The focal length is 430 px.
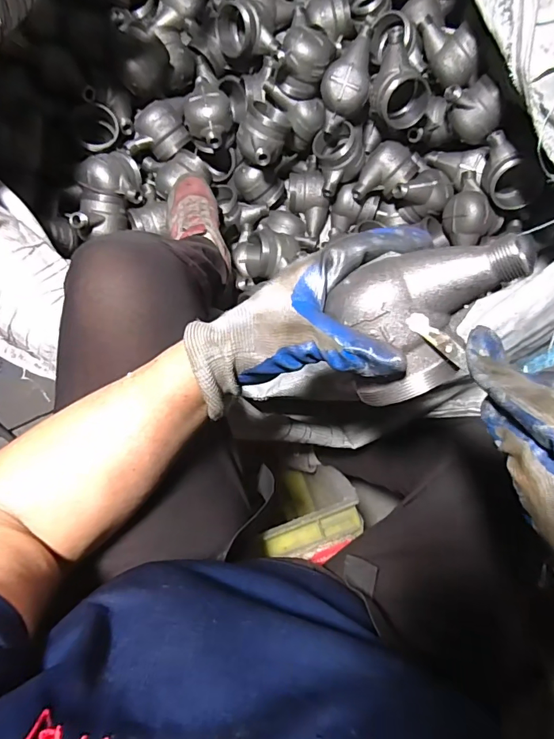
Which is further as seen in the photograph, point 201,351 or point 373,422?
point 373,422

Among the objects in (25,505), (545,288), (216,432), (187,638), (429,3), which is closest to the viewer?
(187,638)

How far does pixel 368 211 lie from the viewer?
2.701 feet

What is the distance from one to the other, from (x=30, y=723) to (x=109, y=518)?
143 millimetres

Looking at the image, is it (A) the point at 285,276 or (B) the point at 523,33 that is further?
(B) the point at 523,33

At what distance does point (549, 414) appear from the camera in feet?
0.690

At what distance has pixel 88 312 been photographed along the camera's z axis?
313 millimetres

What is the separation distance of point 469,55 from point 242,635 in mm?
852

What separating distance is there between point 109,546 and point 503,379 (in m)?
0.292

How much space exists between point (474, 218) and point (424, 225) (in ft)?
0.263

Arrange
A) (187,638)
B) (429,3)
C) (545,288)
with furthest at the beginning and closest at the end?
(429,3) → (545,288) → (187,638)

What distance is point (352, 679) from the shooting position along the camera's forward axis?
0.224 metres

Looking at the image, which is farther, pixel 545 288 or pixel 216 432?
pixel 545 288

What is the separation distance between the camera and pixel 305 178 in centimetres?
80.3

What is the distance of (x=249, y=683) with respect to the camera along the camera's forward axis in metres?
0.197

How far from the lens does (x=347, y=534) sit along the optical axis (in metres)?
0.491

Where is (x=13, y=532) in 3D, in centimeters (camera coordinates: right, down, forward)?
(-15.2, 9.4, 24.8)

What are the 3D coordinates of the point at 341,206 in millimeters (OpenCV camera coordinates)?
(122, -311, 821)

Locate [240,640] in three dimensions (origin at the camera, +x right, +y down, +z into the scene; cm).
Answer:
(-1.8, 13.4, 21.4)

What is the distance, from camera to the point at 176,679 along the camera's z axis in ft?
0.618

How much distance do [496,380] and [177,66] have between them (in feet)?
2.615

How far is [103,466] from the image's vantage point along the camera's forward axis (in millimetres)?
271

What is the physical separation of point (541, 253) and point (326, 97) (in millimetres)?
440
